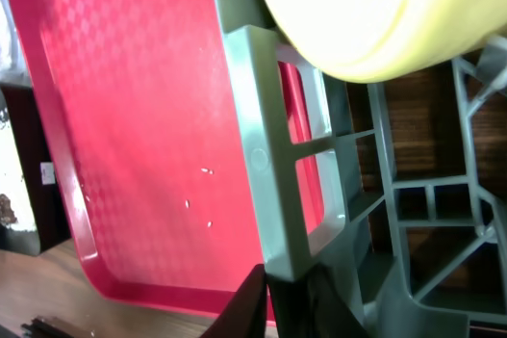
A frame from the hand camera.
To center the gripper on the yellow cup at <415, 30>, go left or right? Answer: right
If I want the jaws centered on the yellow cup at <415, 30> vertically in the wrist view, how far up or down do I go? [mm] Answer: up: 70 millimetres
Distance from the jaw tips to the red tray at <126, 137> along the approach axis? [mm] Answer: 182 millimetres
